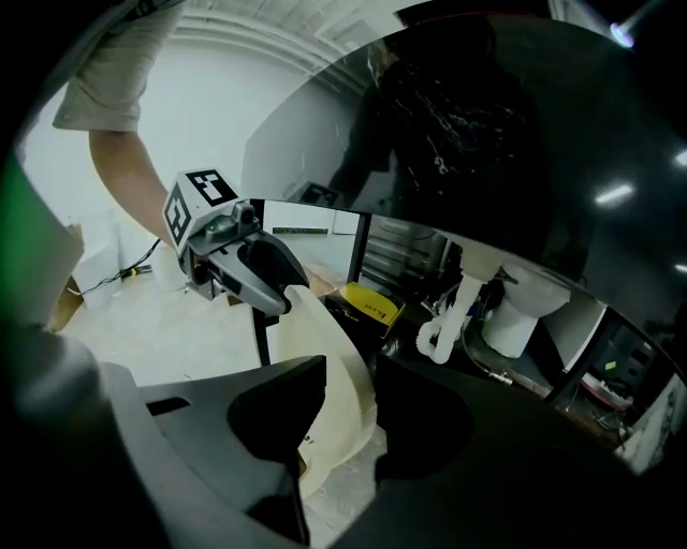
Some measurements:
point <422, 309> camera depth: 76.0 cm
point <324, 175> depth estimate: 12.1 cm
far object point <260, 162> vs the yellow box at pixel <370, 305>: the yellow box at pixel <370, 305>
measured depth of point <389, 163>: 8.3 cm
point <417, 322> depth (from camera): 62.9 cm
point <259, 144>-point <371, 256> closer to camera: point <259, 144>
dist the yellow box at pixel <370, 305> to point <417, 322>: 23.2 cm
